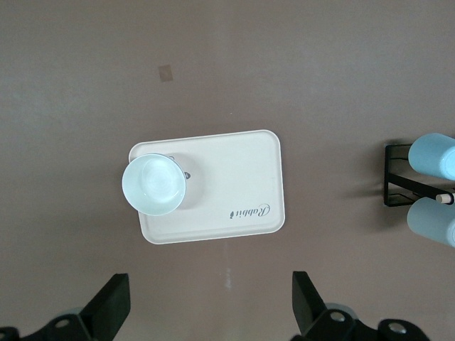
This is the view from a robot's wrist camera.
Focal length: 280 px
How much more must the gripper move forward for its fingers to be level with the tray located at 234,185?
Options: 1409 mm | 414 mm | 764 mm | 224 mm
414 mm
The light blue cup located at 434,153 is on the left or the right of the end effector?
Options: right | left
right
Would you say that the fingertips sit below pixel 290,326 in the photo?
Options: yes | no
no
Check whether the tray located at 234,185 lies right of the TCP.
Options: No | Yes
Yes
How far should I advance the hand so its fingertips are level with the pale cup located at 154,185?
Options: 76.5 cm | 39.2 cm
39.2 cm
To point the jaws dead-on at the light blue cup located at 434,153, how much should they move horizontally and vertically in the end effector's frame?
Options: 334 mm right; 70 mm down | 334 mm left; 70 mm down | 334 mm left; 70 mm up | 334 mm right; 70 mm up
334 mm right; 70 mm up
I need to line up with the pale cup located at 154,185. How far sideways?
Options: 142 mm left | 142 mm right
142 mm left
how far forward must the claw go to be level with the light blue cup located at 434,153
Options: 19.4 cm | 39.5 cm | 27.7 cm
27.7 cm
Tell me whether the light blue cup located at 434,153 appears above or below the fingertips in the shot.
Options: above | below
above
